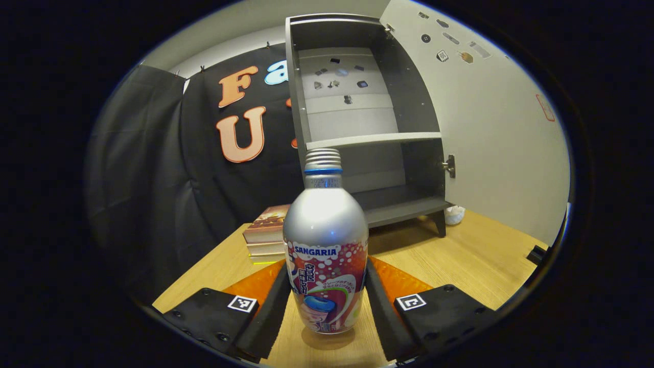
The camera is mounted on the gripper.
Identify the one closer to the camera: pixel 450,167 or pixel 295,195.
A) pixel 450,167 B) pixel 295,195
A)
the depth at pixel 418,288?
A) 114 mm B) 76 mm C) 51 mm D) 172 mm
B)
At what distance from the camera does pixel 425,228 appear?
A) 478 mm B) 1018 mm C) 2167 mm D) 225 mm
A)
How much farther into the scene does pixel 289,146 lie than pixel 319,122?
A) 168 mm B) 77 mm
A)
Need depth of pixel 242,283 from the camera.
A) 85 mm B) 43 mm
A)
